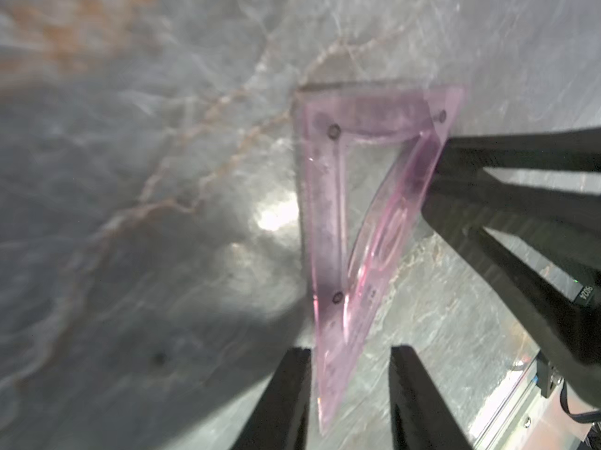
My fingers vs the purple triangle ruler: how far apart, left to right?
Right: 0.5 cm
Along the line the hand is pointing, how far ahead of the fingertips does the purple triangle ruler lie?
2.7 cm
